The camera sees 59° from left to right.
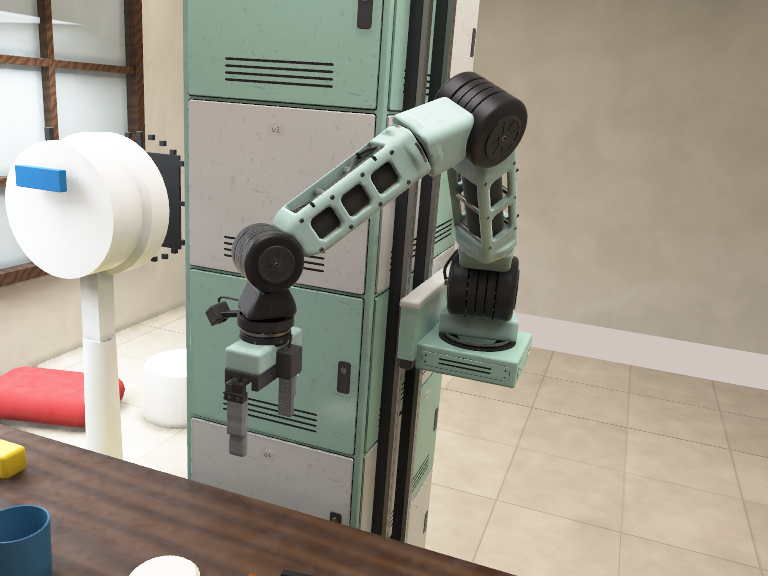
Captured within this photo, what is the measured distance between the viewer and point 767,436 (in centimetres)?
325.1

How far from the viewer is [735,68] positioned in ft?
13.460

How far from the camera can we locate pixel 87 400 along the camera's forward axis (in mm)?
2218

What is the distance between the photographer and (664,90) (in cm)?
426.4

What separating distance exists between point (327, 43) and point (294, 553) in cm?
80.8

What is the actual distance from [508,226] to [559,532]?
1689 millimetres

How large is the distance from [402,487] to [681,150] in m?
3.648

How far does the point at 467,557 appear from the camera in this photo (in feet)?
7.307

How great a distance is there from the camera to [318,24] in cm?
105.0

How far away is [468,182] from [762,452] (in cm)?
279.6

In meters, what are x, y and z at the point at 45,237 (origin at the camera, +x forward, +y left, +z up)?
(2.002, 1.000, 0.149)

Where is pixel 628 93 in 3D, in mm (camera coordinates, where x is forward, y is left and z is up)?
(4339, -1565, 1245)

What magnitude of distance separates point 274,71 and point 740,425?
314.6cm

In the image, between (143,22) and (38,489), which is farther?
(143,22)

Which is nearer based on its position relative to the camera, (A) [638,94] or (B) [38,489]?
(B) [38,489]

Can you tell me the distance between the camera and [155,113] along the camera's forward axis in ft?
13.101

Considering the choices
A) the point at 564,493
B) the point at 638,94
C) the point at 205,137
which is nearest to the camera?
the point at 205,137

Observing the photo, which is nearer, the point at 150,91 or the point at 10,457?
the point at 10,457

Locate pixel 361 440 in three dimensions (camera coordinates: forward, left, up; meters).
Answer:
(1.205, 0.040, -0.271)

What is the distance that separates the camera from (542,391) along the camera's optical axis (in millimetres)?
3582

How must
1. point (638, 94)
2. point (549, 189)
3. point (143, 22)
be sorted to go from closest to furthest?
point (143, 22) < point (638, 94) < point (549, 189)

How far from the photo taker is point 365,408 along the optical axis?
46.96 inches

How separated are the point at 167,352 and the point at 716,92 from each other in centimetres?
354.8
